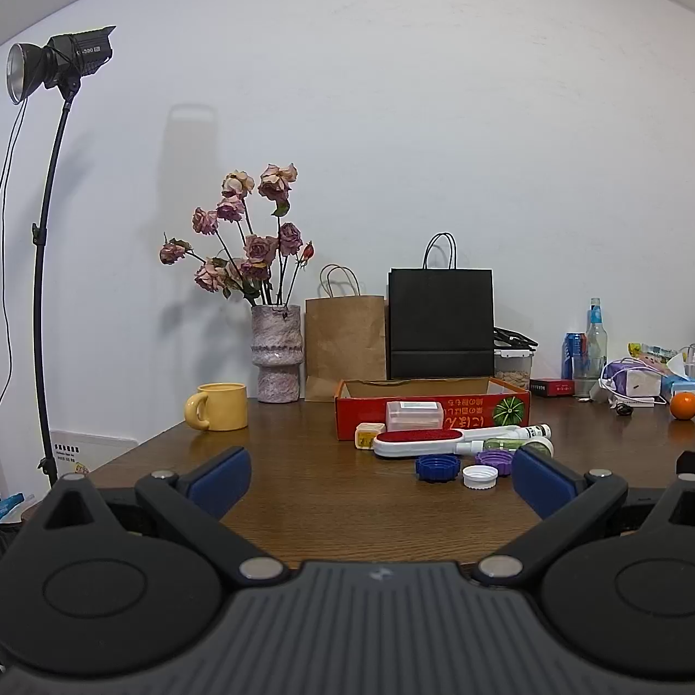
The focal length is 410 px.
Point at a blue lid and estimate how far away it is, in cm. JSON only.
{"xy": [432, 468], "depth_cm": 46.3}
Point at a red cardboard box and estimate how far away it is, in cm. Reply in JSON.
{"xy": [471, 402], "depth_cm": 65.4}
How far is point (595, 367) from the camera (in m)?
0.999
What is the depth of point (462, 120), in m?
1.058
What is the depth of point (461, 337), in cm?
97.6
